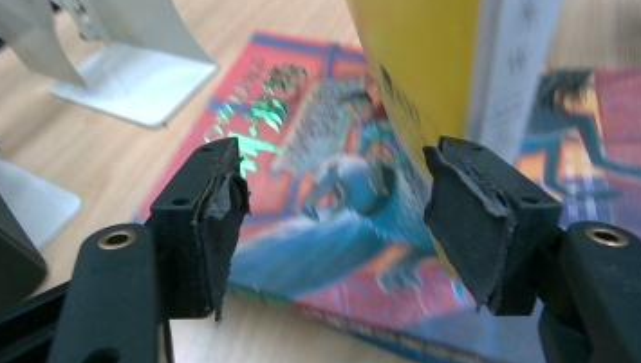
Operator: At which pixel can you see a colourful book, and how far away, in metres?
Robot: (327, 141), 0.21 m
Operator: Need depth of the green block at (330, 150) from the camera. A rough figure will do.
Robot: Can't see any green block.
